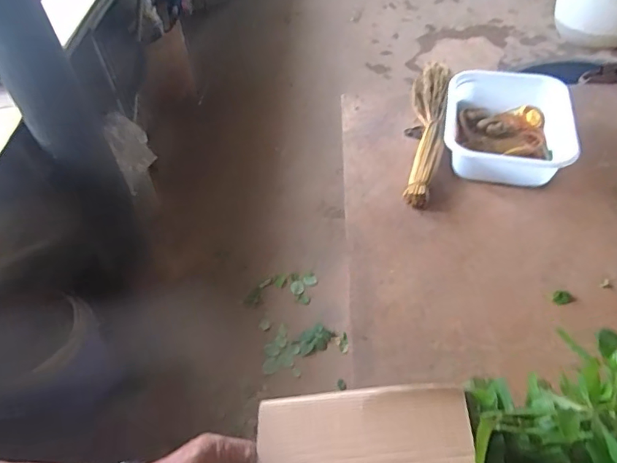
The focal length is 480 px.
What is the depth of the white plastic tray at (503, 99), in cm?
98.8
